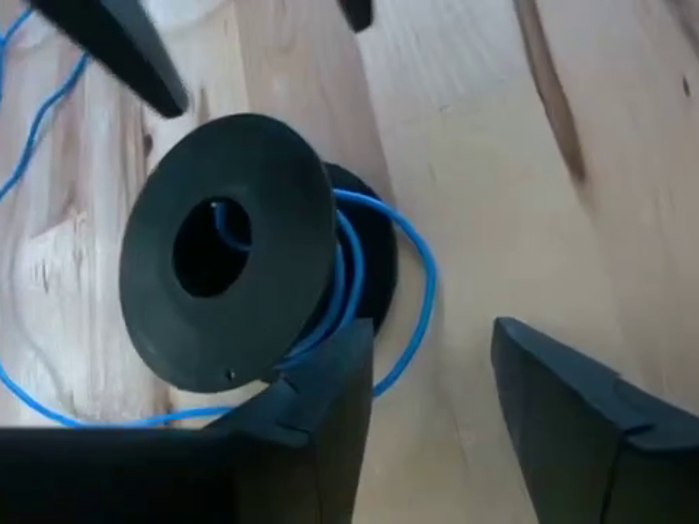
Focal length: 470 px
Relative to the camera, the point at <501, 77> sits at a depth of 11.9 cm.
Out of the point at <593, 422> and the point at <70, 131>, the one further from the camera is the point at <70, 131>.
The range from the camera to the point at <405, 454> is 11.3 cm.
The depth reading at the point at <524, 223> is 10.9 cm.
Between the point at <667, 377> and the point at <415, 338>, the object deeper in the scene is the point at <415, 338>.
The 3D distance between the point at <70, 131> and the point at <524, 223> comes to 20.3 cm.
